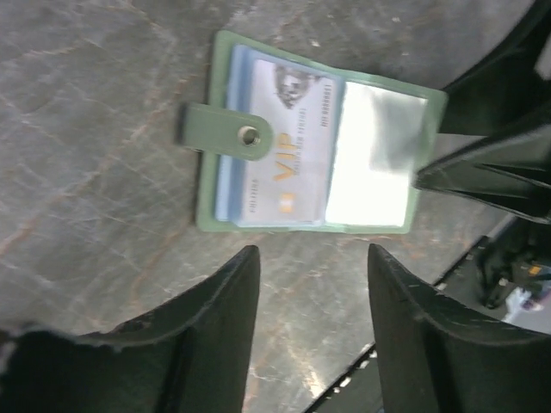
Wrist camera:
**Question:** How far sideways must you move the gripper to be aligned with the green cover at (229, 39)? Report lengths in m. Use signs: + is left.
**Answer:** 0.043

**Question:** my fingertips and the credit card at (294, 95), less than 0.3 metres apart?
**Answer:** yes

**Question:** For alignment with the card holder at (391, 114), would you move the gripper left or right?
**Answer:** right

**Question:** Along the approach axis only, how far from the fingertips to the green cover at (229, 39)? Report lengths in m.
**Answer:** 0.111

**Question:** how far in front of the tool tip is the card holder at (391, 114), along the approach
Report lengths in m.
**Answer:** 0.126

